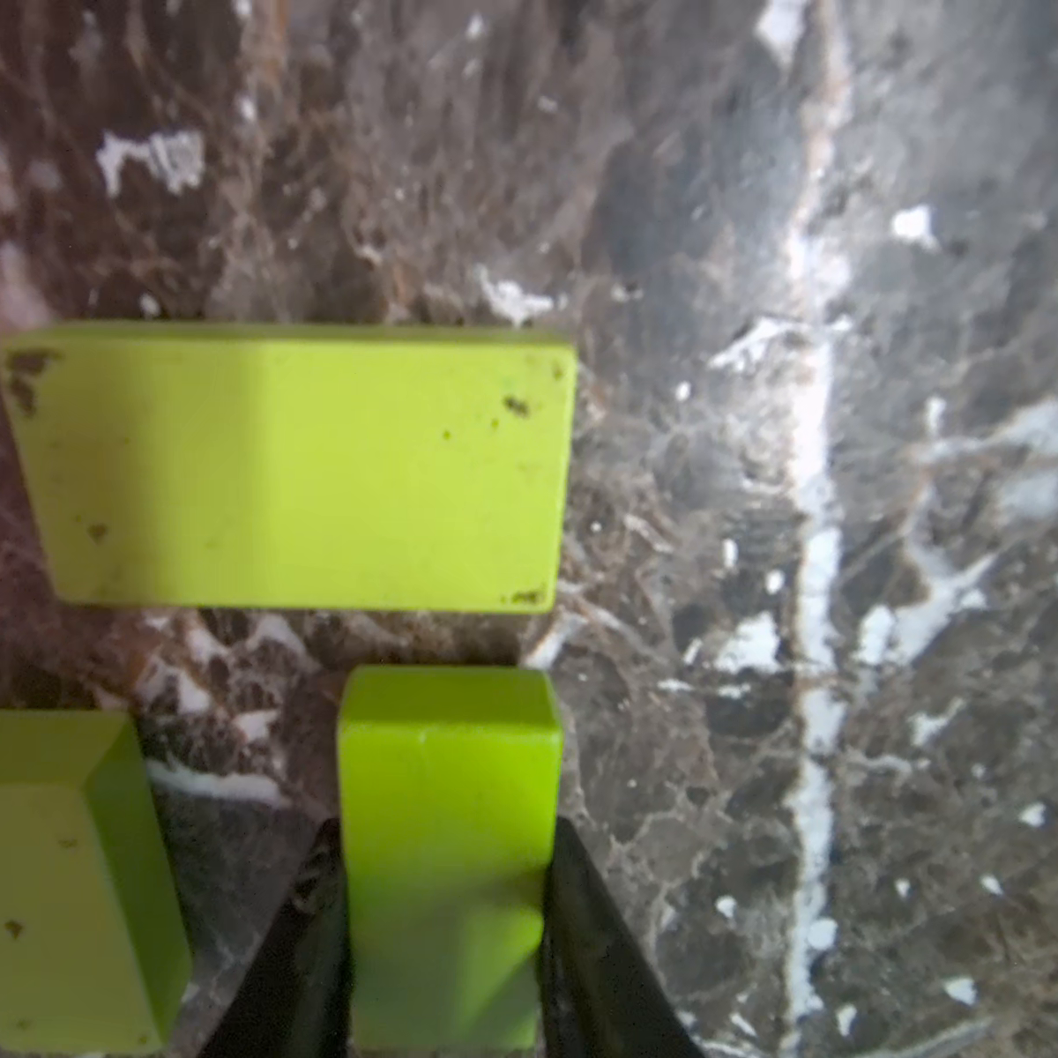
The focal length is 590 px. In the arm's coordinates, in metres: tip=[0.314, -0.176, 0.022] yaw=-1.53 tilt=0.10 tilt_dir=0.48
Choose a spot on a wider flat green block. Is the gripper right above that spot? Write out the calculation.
Wider flat green block: at (289, 463)
Spot straight below the gripper: (449, 848)
Offset right in the picture ~ -0.016 m
Offset up in the picture ~ 0.063 m
Picture right, in the arm's axes = (cos(yaw), sin(yaw)) = (cos(-1.53), sin(-1.53)) = (0.041, -0.999)
Picture up, in the arm's axes = (-sin(yaw), cos(yaw)) = (0.999, 0.041)
Move = offset right * picture right + offset up * picture up = -0.016 * (0.041, -0.999) + 0.063 * (0.999, 0.041) = (0.062, 0.019) m
Goal = tip + move = (0.314, -0.176) + (0.062, 0.019) = (0.376, -0.157) m
Length of the move = sqrt(0.062**2 + 0.019**2) = 0.065 m
Lined up (within 0.02 m)? 0.065 >= 0.02, so no
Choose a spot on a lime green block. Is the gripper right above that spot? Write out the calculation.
Lime green block: at (445, 825)
Spot straight below the gripper: (449, 848)
Offset right in the picture ~ 0.000 m
Offset up in the picture ~ 0.018 m
Picture right, in the arm's axes = (cos(yaw), sin(yaw)) = (cos(-1.53), sin(-1.53)) = (0.041, -0.999)
Picture up, in the arm's axes = (-sin(yaw), cos(yaw)) = (0.999, 0.041)
Move = offset right * picture right + offset up * picture up = 0.000 * (0.041, -0.999) + 0.018 * (0.999, 0.041) = (0.018, 0.001) m
Goal = tip + move = (0.314, -0.176) + (0.018, 0.001) = (0.332, -0.175) m
Length of the move = sqrt(0.018**2 + 0.001**2) = 0.018 m
Lined up (within 0.02 m)? 0.018 < 0.02, so yes
